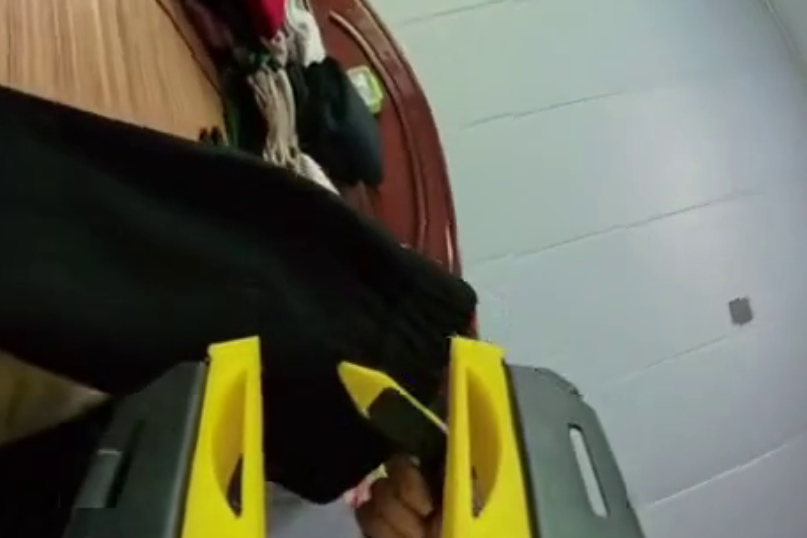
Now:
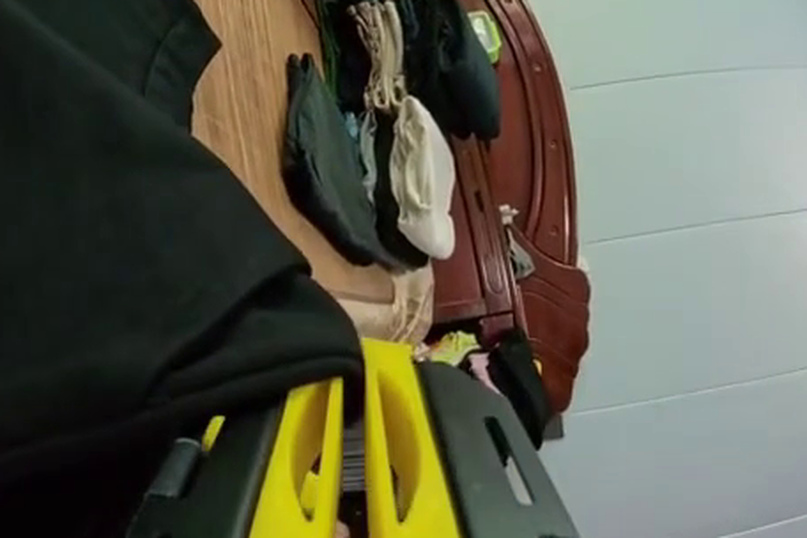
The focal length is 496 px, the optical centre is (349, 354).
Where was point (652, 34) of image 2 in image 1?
[519, 73]
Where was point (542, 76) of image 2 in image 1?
[419, 119]
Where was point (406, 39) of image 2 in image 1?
[297, 104]
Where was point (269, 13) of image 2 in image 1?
[182, 93]
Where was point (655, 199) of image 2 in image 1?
[531, 221]
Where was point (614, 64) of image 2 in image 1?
[487, 104]
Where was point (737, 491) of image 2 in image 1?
[640, 470]
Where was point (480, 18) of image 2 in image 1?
[361, 73]
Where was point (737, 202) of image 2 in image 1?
[606, 215]
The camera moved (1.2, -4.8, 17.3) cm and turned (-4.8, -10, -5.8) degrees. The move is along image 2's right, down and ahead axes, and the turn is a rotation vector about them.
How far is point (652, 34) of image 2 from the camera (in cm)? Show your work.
Same point in image 1: (519, 73)
Lens distortion: too large to triangulate
Depth by eye ≈ 167.7 cm
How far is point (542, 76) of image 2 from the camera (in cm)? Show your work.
Same point in image 1: (419, 119)
Lens distortion: too large to triangulate
Depth by eye ≈ 175.0 cm
